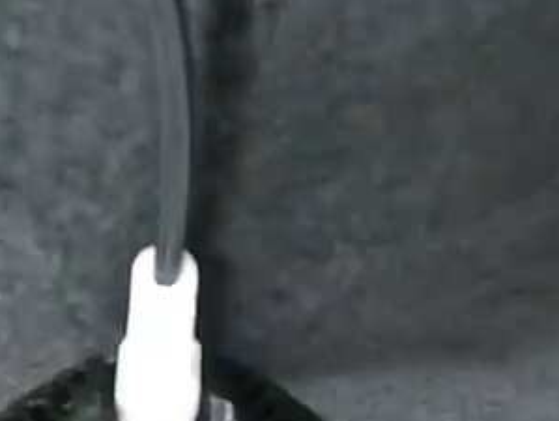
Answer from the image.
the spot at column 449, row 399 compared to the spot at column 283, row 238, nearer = the spot at column 283, row 238
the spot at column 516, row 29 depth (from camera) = 0.082 m
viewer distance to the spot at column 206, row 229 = 0.105 m
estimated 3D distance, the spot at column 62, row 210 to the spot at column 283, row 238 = 0.028 m
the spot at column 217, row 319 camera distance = 0.119 m
